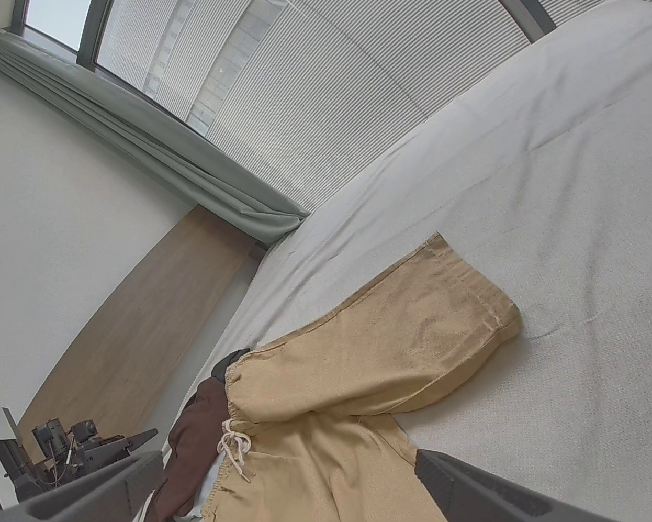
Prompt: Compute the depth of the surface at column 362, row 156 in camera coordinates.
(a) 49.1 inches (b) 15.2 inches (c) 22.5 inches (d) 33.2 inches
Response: a

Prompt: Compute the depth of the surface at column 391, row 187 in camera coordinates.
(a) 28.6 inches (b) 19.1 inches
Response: a

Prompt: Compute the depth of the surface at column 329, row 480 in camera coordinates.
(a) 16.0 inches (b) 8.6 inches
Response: b

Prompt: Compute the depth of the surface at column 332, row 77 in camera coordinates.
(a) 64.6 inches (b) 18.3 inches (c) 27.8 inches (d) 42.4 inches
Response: d

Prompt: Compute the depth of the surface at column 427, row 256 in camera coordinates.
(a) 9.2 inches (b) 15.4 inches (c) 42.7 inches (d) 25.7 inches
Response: b

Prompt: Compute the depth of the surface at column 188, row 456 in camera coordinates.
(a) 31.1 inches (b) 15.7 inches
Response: b

